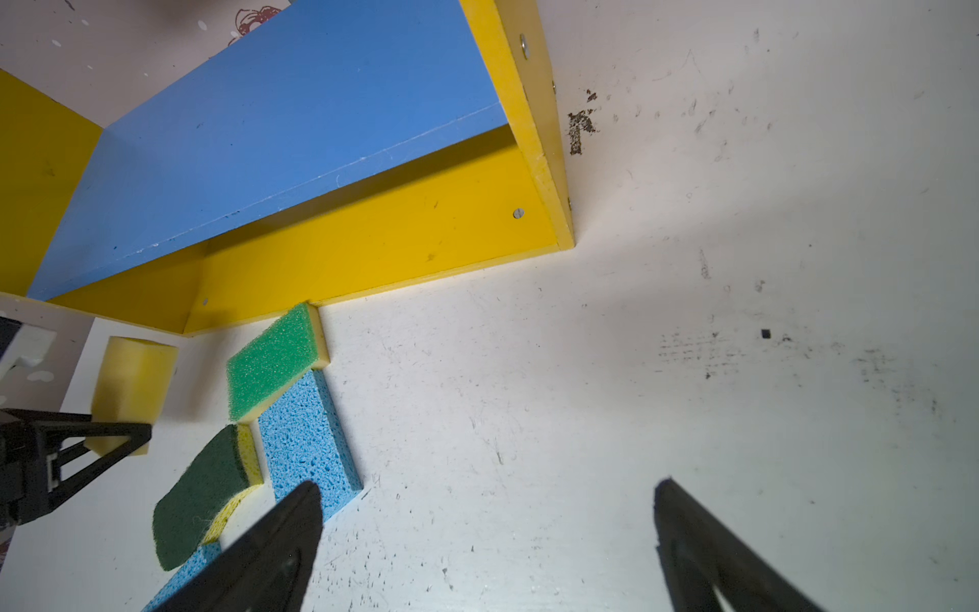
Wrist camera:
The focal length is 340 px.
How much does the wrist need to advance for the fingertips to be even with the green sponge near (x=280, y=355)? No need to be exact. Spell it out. Twenty-three centimetres
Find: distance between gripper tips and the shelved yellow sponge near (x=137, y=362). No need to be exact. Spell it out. Forty-one centimetres
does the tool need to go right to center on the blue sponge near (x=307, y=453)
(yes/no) No
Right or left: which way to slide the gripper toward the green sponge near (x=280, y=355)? Left
